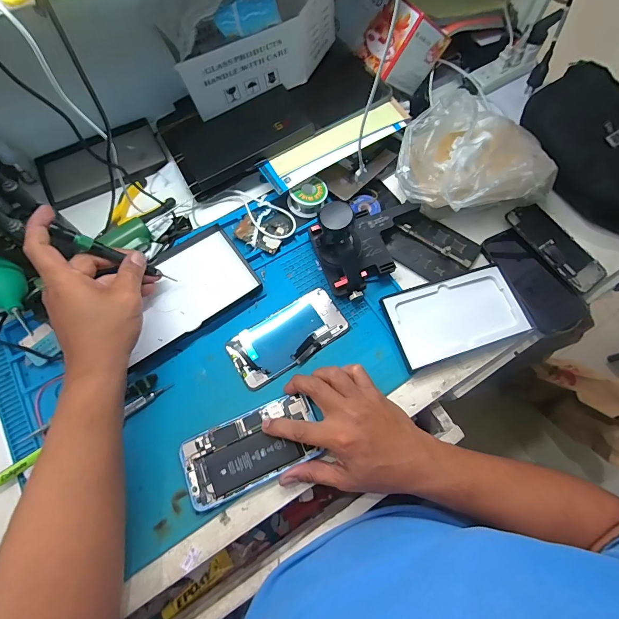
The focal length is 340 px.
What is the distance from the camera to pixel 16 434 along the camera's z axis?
38.8cm

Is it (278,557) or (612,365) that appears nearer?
(278,557)

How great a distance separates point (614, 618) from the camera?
0.634 feet

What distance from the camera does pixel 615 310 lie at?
118.2 centimetres

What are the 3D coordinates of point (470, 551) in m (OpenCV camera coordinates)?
(0.127, 0.191, 0.272)

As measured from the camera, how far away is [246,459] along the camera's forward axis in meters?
0.375

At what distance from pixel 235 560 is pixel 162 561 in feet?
0.368

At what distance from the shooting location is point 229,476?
37.0 cm

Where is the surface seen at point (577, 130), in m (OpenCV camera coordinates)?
(0.387, -0.259, 0.474)

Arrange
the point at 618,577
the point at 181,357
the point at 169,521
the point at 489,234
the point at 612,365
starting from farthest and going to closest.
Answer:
1. the point at 612,365
2. the point at 489,234
3. the point at 181,357
4. the point at 169,521
5. the point at 618,577

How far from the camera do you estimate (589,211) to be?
1.569 ft

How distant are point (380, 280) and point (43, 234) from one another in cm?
37.1

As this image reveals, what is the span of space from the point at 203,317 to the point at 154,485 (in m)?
0.188

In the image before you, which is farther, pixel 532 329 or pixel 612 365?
pixel 612 365

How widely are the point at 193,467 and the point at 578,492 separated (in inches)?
15.91

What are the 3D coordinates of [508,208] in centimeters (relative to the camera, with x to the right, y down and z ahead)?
(28.4, -14.4, 47.4)

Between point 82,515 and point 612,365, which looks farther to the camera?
point 612,365

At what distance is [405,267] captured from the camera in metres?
0.463

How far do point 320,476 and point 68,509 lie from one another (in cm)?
21.7

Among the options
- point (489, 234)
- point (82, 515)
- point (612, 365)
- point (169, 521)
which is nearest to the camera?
point (82, 515)

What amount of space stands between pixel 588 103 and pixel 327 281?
1.519 feet

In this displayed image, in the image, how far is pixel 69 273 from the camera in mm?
321

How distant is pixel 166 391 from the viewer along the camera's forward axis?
406 millimetres
